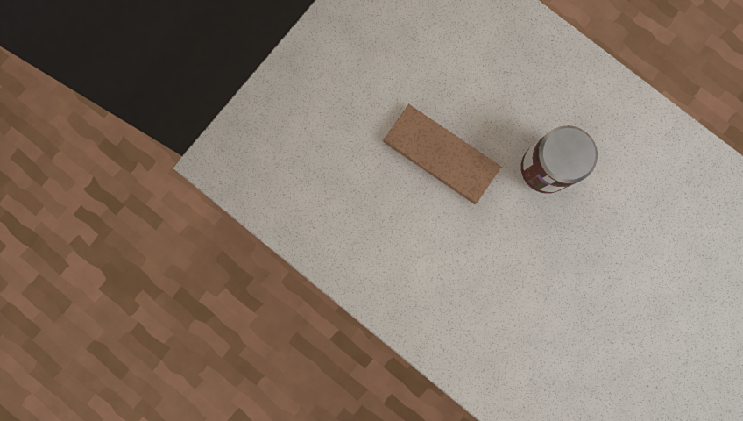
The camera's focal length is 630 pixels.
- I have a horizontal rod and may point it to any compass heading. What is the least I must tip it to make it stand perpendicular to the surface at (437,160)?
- 90°
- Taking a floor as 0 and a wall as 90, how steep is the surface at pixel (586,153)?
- 0°
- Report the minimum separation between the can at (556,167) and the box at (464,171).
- 3.0 cm
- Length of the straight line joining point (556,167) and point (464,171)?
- 13.7 cm
